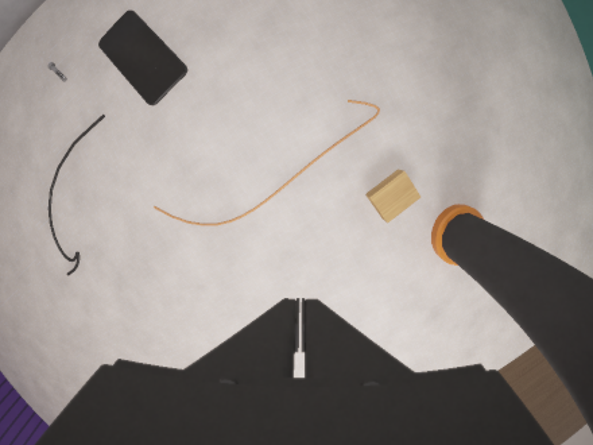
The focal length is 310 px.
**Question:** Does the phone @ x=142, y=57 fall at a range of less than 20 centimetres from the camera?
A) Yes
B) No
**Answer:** B

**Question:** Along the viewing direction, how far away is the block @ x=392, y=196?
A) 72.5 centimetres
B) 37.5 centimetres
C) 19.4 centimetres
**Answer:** B

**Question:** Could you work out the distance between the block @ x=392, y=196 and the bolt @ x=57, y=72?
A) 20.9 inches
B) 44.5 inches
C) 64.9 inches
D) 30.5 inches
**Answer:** A

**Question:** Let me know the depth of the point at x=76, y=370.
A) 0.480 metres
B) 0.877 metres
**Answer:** A

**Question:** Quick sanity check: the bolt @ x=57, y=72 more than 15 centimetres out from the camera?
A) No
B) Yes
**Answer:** B

